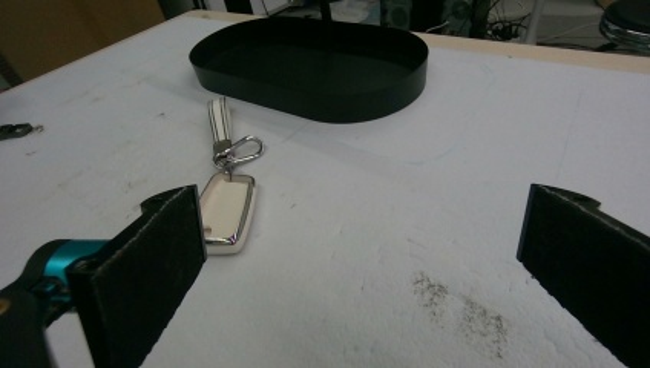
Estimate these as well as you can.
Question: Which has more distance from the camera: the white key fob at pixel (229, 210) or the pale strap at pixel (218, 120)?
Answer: The pale strap.

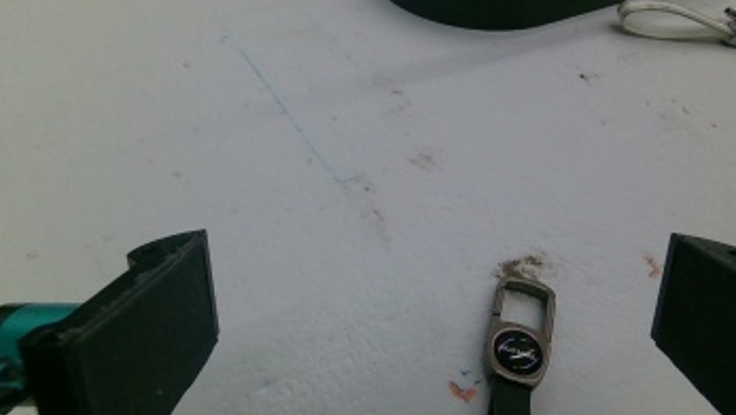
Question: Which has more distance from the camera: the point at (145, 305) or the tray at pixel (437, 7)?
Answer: The tray at pixel (437, 7).

